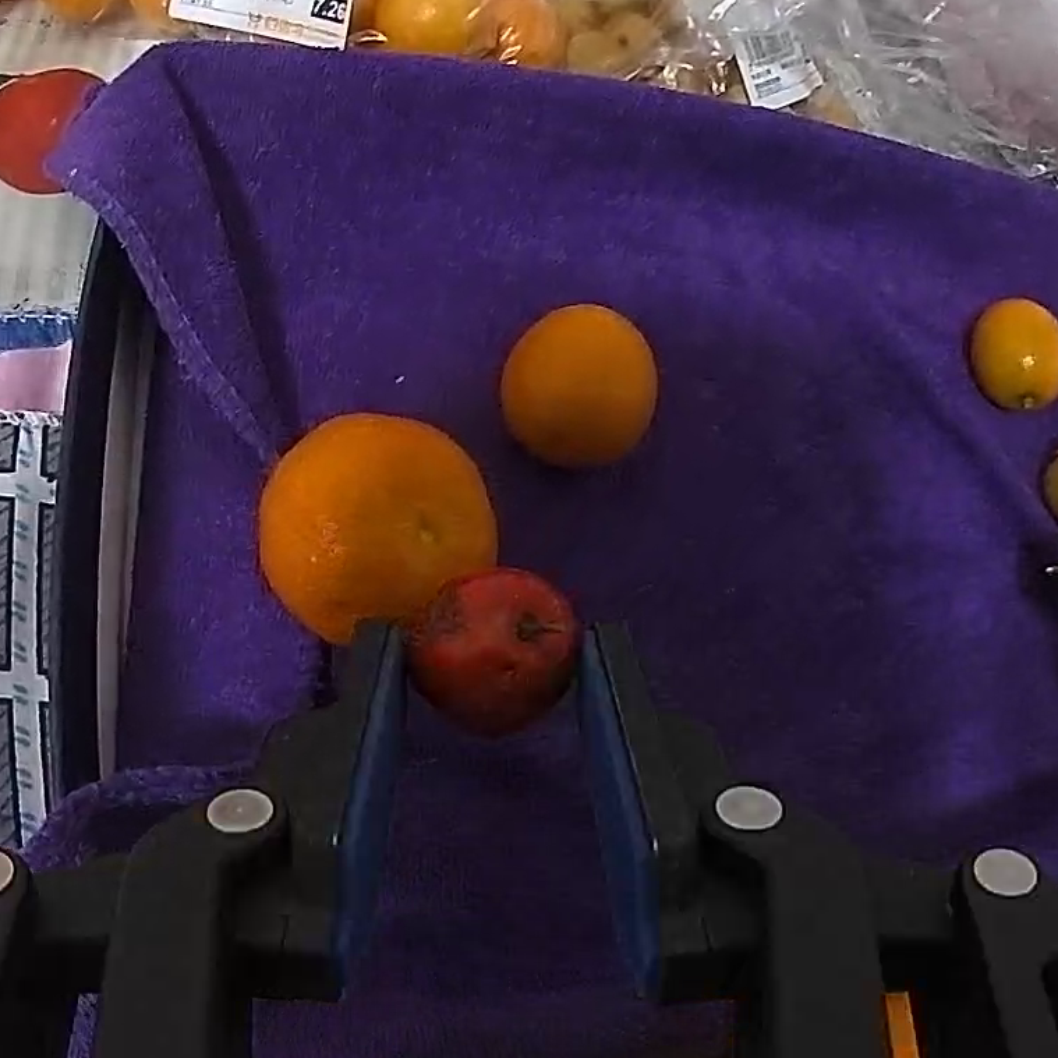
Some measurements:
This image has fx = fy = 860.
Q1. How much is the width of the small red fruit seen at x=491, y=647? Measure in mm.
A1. 22 mm.

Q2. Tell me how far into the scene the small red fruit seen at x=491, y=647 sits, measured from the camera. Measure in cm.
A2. 11.2 cm.

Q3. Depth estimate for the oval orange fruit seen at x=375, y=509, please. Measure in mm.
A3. 132 mm.

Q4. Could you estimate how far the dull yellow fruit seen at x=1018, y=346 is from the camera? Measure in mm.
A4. 218 mm.

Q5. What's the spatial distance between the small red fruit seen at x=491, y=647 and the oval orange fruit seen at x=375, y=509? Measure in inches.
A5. 1.2 in.

